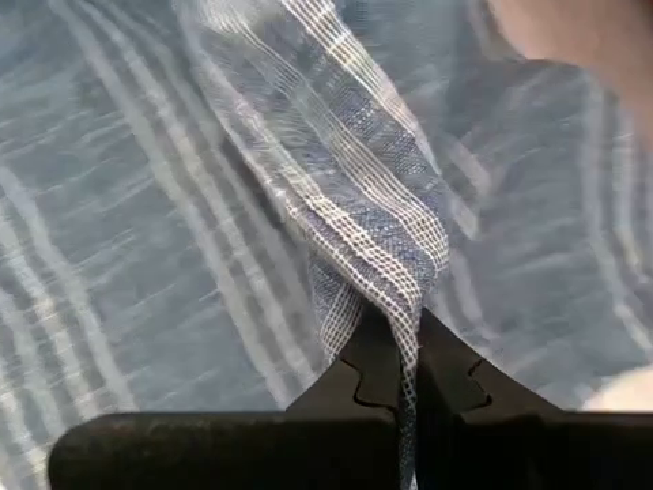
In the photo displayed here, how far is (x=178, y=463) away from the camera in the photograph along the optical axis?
0.115 feet

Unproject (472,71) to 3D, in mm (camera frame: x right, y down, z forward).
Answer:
(80, -94, 234)

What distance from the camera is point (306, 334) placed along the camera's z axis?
0.222 m

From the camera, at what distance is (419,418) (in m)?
0.079

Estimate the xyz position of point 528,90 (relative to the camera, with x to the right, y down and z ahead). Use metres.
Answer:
(0.111, -0.084, 0.233)

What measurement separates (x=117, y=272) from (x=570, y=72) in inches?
10.45

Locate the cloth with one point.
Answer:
(378,259)

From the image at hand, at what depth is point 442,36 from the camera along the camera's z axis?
0.235 meters

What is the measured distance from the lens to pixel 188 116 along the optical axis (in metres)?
0.228

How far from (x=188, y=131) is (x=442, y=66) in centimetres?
13.8

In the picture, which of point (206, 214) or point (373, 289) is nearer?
point (373, 289)

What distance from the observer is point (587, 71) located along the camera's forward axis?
23.7cm

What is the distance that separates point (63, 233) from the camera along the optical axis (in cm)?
23.0

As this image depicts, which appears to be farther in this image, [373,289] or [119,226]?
[119,226]

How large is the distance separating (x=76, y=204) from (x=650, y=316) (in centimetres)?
31.1

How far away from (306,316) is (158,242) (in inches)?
3.35

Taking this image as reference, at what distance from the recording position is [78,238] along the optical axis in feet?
0.754
